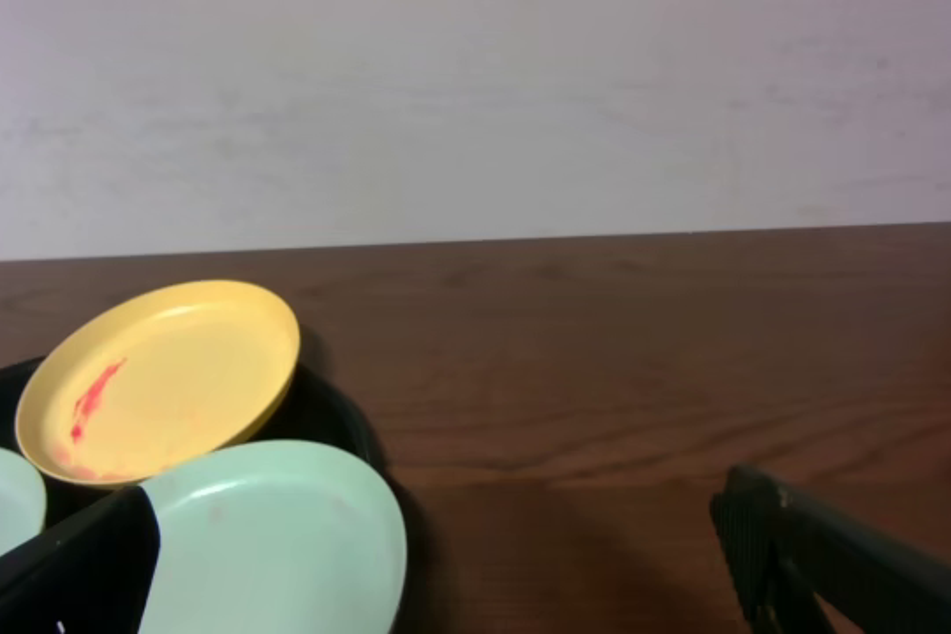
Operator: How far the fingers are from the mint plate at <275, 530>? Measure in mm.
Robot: Around 220 millimeters to the mint plate at <275, 530>.
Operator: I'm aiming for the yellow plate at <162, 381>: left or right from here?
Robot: From what I can see, left.
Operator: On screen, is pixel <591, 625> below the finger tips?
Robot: Yes.
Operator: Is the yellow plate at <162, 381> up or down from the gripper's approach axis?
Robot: Shift down.
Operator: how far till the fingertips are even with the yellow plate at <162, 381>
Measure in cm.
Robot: Around 27.0 centimeters forward.
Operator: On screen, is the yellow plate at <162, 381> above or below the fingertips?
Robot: The yellow plate at <162, 381> appears above the fingertips in the camera image.
